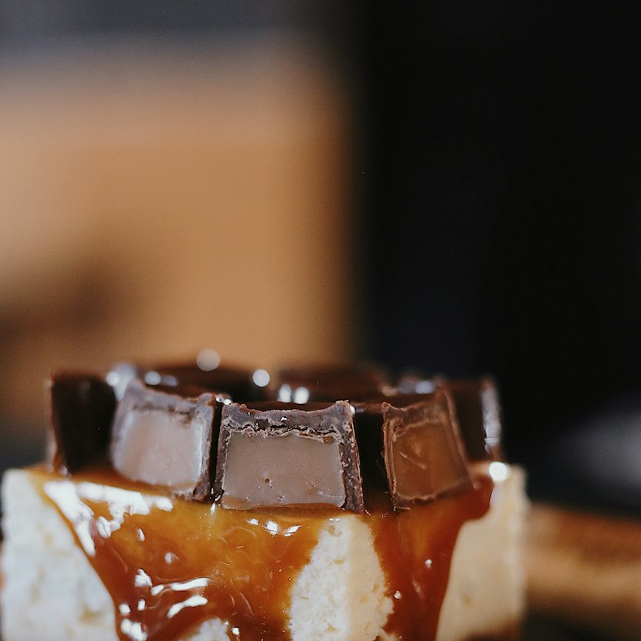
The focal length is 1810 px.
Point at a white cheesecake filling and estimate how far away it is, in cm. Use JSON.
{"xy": [317, 595], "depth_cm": 26.5}
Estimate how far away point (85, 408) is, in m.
0.29
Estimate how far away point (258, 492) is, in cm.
26.6
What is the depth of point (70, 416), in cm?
28.8
